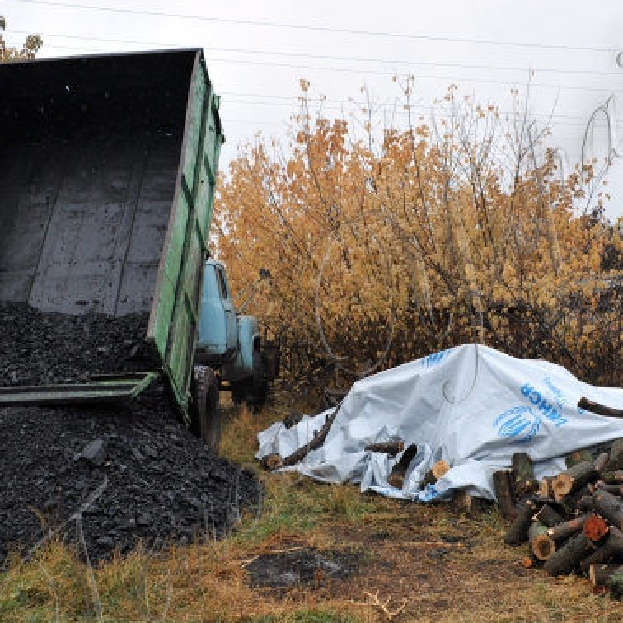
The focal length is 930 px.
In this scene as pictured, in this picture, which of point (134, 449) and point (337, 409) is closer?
point (134, 449)

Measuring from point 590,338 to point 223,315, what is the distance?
3.94 m

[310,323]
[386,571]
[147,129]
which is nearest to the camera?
[386,571]

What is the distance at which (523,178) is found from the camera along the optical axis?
9.69 metres

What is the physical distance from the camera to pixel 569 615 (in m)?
4.62

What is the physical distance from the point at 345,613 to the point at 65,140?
5.29 metres

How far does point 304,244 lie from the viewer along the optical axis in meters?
11.6

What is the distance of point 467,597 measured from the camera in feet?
16.4

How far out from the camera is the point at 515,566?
5.72m

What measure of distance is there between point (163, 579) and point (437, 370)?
3.53 m

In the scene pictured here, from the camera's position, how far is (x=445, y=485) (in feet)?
23.0

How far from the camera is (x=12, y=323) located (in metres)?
7.27

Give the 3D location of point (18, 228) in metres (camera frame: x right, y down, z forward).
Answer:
(-2.42, -0.69, 7.89)

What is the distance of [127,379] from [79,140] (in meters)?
2.73

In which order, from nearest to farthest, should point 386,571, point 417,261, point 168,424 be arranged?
point 386,571 → point 168,424 → point 417,261

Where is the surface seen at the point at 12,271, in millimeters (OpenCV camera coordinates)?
(-2422, -326, 7726)

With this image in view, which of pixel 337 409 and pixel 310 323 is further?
pixel 310 323

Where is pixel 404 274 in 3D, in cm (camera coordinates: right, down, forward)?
(99, -39, 987)

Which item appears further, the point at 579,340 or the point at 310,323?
the point at 310,323

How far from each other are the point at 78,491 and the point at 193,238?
2690mm

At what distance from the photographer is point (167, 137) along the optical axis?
820 cm

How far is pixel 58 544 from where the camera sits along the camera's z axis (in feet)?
16.7

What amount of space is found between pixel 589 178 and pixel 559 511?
184 inches
